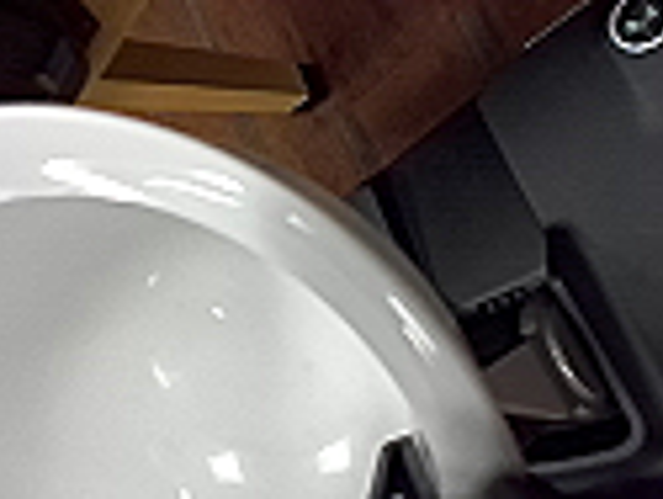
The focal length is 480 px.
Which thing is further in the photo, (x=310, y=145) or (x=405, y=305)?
(x=310, y=145)

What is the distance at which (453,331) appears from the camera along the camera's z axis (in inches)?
4.18

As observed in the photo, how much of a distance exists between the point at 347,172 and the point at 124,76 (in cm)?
45.6

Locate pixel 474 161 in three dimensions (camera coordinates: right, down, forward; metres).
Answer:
(0.179, -0.109, 0.584)

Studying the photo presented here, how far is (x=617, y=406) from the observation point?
431 millimetres

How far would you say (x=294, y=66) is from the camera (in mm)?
982

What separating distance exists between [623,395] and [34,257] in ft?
1.529

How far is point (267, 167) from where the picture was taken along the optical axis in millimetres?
107

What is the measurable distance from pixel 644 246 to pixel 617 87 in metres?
0.152

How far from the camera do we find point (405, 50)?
0.884 metres

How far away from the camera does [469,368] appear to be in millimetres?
103

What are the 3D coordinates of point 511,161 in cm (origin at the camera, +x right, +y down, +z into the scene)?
(19.7, -9.6, 50.9)

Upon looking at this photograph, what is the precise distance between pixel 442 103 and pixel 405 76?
95mm

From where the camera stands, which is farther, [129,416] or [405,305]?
[129,416]

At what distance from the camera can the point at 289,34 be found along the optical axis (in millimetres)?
1075

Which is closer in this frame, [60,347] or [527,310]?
[60,347]

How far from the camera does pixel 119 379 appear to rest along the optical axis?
173mm

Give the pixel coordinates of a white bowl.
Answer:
(156,331)
